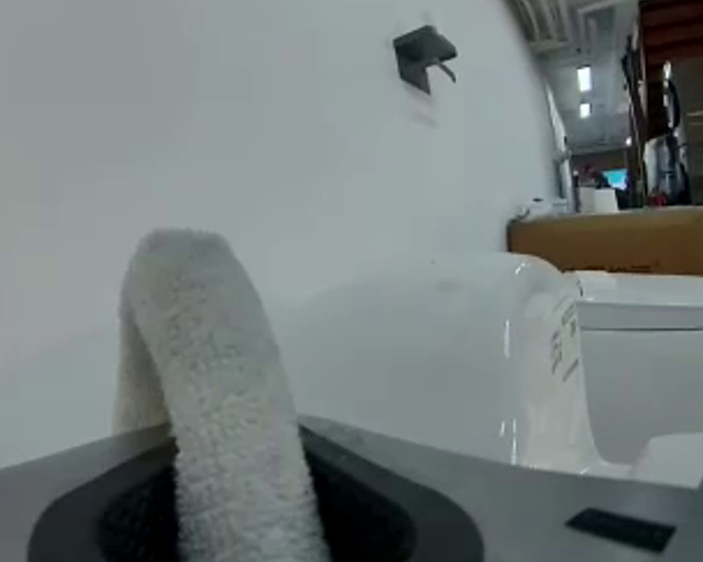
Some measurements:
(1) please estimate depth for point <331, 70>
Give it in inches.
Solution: It's 22.6 in away.
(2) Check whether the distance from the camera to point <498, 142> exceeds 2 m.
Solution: no
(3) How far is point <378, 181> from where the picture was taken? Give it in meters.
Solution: 0.675 m, roughly.
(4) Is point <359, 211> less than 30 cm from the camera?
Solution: no
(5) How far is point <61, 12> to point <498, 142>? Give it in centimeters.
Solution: approx 168.5 cm
